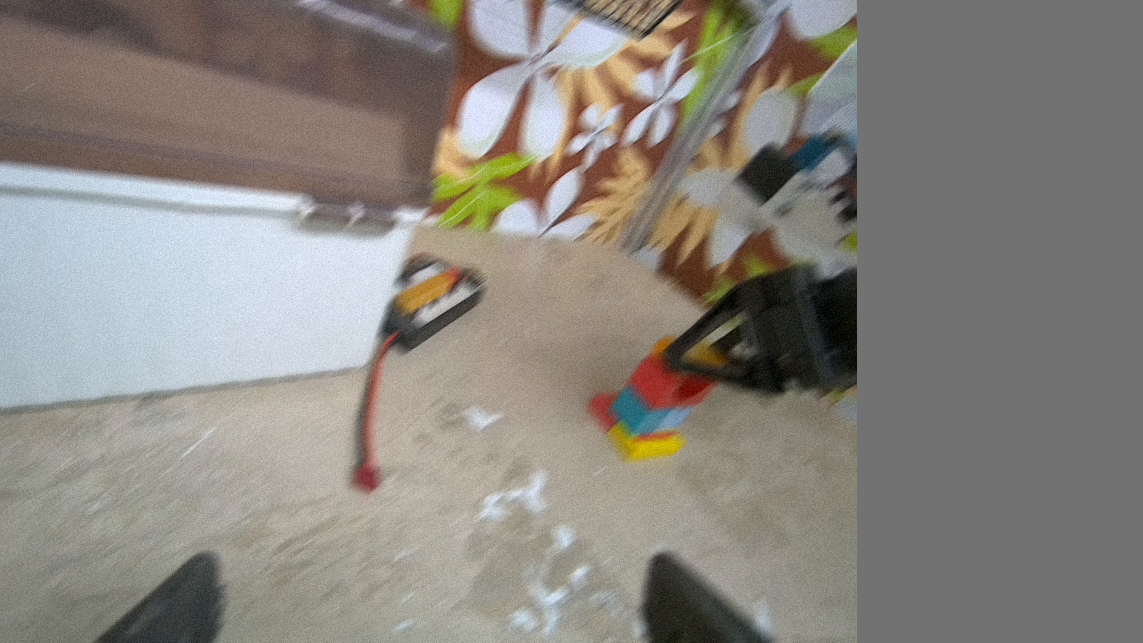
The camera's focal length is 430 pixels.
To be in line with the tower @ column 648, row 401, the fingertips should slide 17.7 cm to the right.
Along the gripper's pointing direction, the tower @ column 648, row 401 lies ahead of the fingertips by 22.2 cm.
